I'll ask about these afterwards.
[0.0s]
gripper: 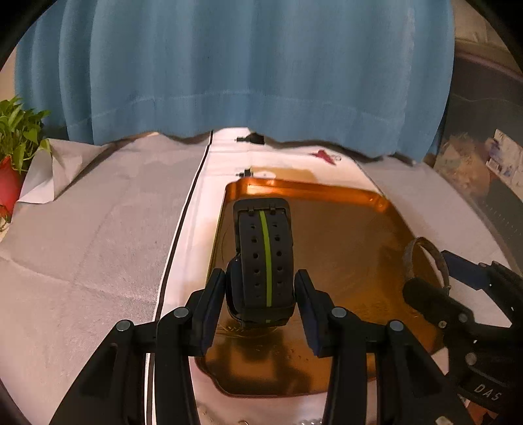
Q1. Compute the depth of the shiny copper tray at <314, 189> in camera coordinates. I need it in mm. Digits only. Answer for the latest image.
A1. 289

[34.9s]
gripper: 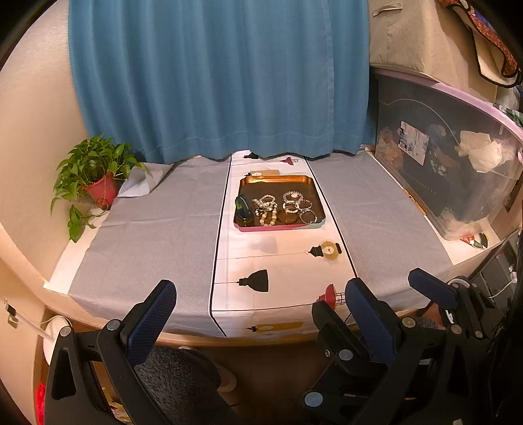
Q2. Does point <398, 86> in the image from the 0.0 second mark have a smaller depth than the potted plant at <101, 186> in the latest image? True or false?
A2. true

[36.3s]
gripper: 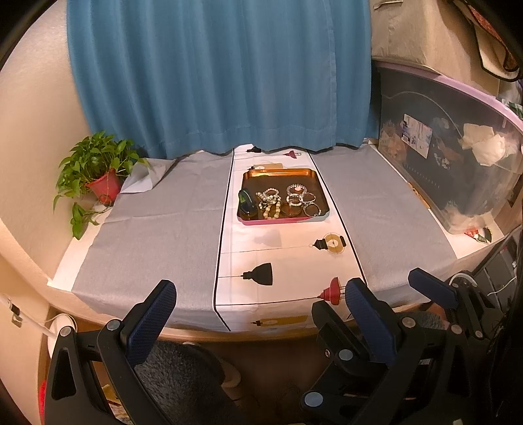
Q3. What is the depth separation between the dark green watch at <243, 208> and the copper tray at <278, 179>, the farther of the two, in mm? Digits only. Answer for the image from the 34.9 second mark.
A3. 159

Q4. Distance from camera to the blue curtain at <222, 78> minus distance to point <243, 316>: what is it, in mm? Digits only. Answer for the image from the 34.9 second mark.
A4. 243

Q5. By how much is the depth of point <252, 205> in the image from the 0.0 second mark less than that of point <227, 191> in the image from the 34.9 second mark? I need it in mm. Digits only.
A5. 576

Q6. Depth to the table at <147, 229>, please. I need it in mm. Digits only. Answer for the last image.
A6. 562

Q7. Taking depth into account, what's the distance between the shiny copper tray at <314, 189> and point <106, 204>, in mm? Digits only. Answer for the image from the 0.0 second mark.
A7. 326

